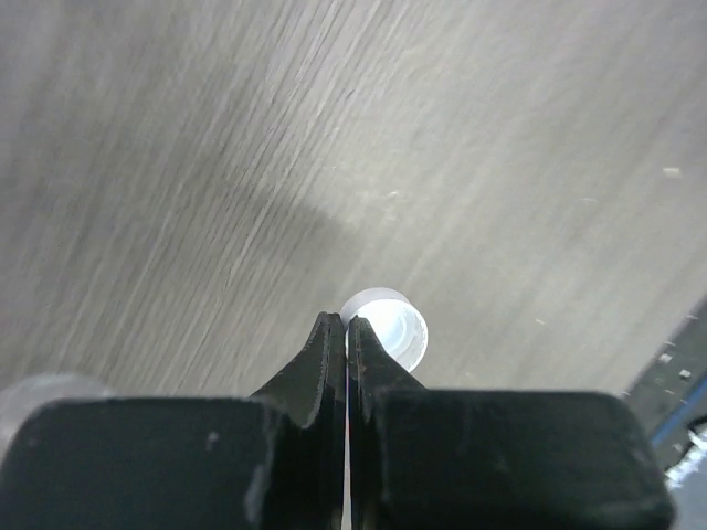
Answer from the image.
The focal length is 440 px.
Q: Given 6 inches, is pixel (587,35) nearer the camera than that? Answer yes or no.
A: no
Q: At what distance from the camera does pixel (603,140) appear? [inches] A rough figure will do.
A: about 9 inches
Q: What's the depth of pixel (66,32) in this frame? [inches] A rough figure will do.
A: about 6 inches
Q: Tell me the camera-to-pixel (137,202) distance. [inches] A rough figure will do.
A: about 7 inches
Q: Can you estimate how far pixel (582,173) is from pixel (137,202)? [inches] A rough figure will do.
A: about 9 inches
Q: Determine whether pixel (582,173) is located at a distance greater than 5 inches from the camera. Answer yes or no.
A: yes
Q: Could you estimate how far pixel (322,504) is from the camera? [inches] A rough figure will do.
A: about 3 inches
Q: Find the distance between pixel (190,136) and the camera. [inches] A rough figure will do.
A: about 7 inches
